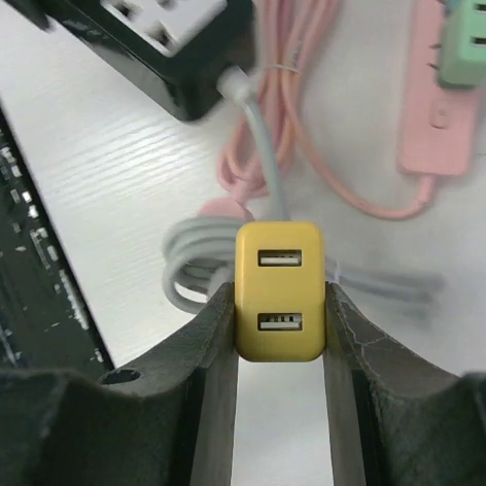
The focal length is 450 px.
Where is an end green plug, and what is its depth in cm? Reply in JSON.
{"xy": [475, 42], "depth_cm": 23.8}
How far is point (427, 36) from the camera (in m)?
0.282
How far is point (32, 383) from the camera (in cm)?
3.4
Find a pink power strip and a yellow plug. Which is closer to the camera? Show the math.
Pink power strip: pixel (435, 151), depth ≈ 28.3 cm
Yellow plug: pixel (280, 248), depth ≈ 12.6 cm
Comparison: 12.6 < 28.3
Closer to the camera: yellow plug
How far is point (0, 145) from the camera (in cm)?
32.8
